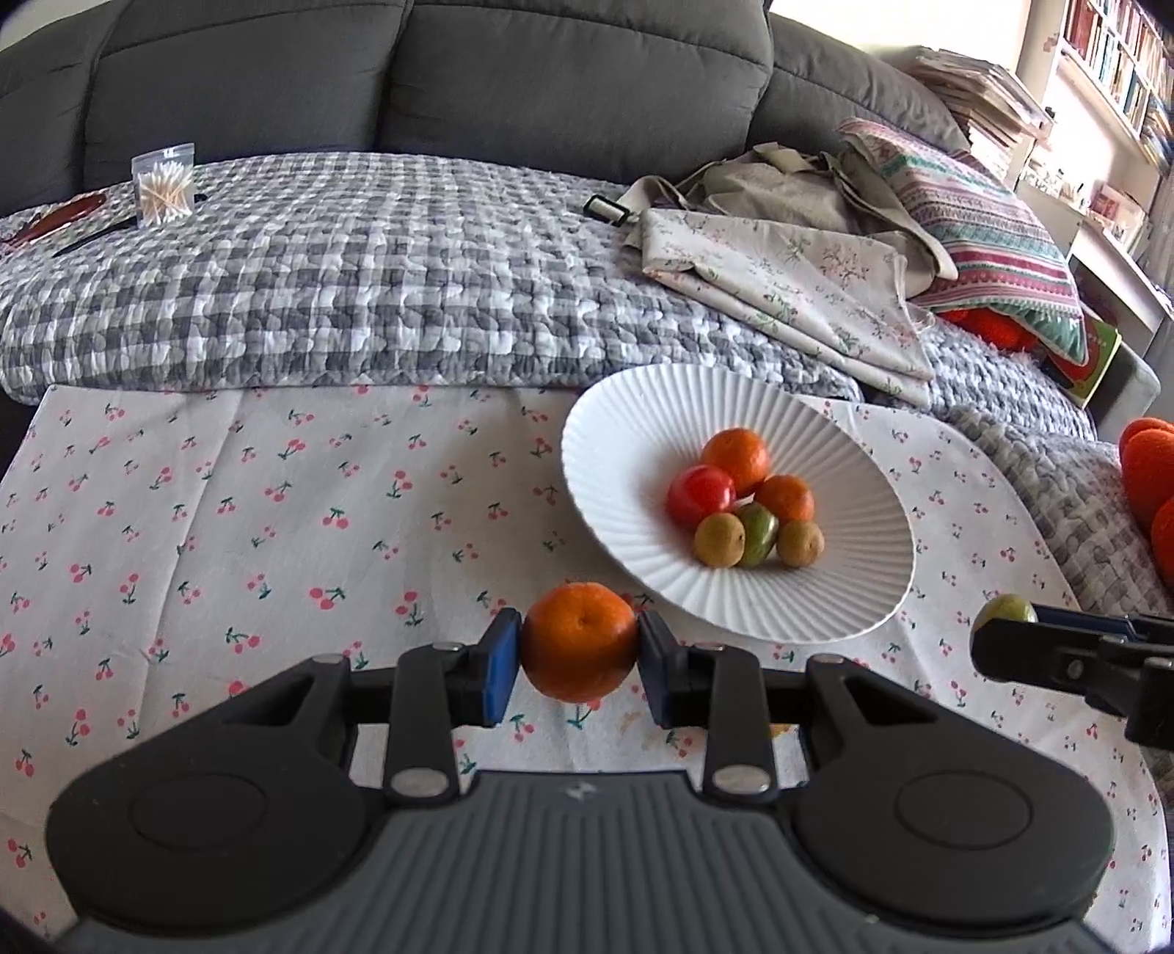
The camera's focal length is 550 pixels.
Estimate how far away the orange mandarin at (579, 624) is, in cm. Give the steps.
Physical span ≈ 3.2 cm
Endpoints: (574, 702), (583, 582)
Span in the image = √((583 - 574)² + (702 - 582)²) = 120 px
Depth = focal length × physical span / span in the image = 550 × 3.2 / 120 = 14.7 cm
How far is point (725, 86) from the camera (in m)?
0.666
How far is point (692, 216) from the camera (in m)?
0.546
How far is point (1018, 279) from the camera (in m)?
0.486
